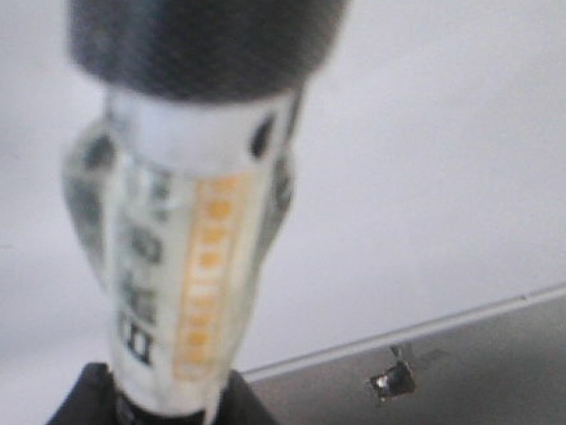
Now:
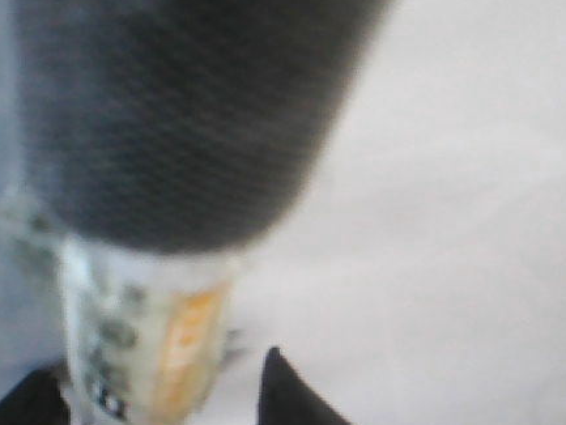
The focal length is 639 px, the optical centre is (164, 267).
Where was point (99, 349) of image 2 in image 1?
moved
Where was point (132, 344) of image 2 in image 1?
moved
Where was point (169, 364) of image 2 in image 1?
moved
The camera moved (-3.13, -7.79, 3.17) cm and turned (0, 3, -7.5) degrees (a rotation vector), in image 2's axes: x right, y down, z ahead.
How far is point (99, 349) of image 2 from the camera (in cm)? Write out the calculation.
Same point in image 1: it moved, so can't triangulate
Estimated depth ≈ 9.1 cm
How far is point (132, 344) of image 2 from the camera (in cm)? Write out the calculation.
Same point in image 1: it moved, so can't triangulate
Estimated depth ≈ 9.0 cm
